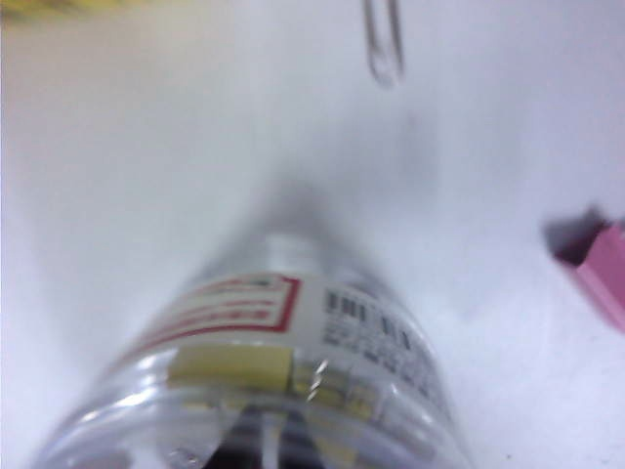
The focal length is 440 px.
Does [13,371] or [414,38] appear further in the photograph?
[13,371]

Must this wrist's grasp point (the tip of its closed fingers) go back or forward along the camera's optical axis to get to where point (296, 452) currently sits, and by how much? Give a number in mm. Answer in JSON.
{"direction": "back", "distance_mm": 18}

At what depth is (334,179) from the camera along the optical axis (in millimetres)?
119

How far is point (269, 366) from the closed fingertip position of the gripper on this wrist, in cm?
0.9

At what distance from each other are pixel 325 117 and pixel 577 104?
6.2cm

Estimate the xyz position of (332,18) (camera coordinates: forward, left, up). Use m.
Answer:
(0.107, -0.003, 0.052)

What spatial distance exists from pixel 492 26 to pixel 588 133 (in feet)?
0.117

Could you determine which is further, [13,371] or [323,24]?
[13,371]

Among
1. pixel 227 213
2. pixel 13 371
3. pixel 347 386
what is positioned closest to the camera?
pixel 347 386

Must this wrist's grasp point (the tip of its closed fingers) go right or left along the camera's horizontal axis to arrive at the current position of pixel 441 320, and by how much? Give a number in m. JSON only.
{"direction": "right", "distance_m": 0.045}

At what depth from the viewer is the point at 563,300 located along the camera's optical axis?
0.124 meters

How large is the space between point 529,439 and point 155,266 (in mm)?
126

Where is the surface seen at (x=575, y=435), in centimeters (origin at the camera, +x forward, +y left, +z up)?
(13.7, -7.9, -6.2)

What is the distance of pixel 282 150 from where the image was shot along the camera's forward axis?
11.8cm

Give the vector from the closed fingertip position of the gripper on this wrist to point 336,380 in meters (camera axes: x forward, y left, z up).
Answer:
(0.008, -0.013, 0.003)

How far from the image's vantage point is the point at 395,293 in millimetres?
127

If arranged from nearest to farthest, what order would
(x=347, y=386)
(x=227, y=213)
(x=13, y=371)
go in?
(x=347, y=386) < (x=227, y=213) < (x=13, y=371)

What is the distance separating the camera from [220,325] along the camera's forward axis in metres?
0.110

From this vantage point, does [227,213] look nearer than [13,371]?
Yes

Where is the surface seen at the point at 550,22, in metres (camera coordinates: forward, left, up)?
(0.104, -0.054, 0.049)

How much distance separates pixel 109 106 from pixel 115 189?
0.87 inches

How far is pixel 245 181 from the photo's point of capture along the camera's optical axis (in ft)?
0.397

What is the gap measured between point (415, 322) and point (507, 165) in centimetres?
5.0

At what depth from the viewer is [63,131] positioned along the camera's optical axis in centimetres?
12.1

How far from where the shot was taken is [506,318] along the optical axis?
127mm

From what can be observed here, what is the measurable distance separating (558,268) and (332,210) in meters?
0.063

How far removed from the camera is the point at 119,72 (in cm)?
11.5
